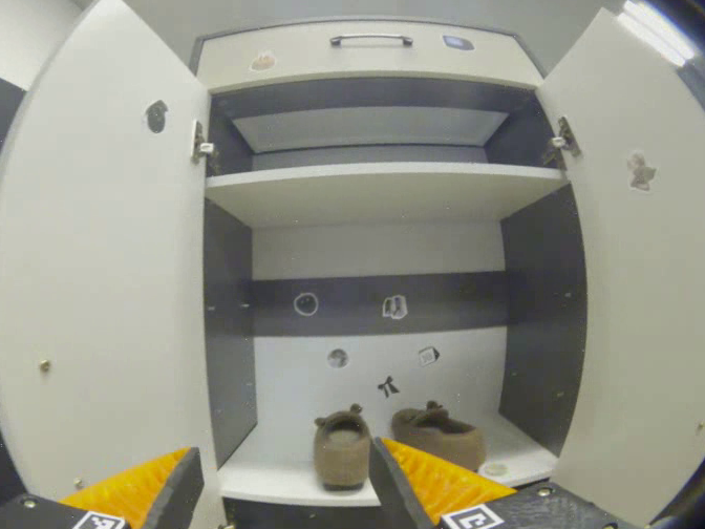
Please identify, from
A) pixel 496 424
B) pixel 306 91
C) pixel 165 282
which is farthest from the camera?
pixel 496 424

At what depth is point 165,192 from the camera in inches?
11.81

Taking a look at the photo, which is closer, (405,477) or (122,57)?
(405,477)

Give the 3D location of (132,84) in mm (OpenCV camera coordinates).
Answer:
(-193, -203, 225)

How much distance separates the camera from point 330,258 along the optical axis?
65.9cm

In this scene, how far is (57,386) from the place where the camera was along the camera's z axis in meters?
0.137

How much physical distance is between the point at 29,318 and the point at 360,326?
1.857 feet

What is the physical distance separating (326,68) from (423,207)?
0.947 ft

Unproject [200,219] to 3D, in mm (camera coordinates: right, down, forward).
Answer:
(-189, -66, 389)

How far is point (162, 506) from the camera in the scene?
2.73 inches

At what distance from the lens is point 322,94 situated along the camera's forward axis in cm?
42.3

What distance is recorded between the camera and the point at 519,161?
0.557 m

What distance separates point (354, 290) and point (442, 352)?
0.751 ft

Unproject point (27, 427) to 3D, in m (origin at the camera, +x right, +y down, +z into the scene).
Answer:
(-0.182, 0.110, 0.102)

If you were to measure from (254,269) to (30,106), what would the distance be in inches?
21.95

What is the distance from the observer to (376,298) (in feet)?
2.135

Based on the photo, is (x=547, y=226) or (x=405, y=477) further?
(x=547, y=226)

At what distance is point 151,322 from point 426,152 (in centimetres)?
64.8

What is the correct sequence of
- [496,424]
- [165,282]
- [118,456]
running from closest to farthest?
[118,456], [165,282], [496,424]

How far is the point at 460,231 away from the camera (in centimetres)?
66.8

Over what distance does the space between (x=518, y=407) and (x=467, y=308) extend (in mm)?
254

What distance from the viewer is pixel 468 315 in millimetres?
649

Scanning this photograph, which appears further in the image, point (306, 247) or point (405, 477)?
point (306, 247)
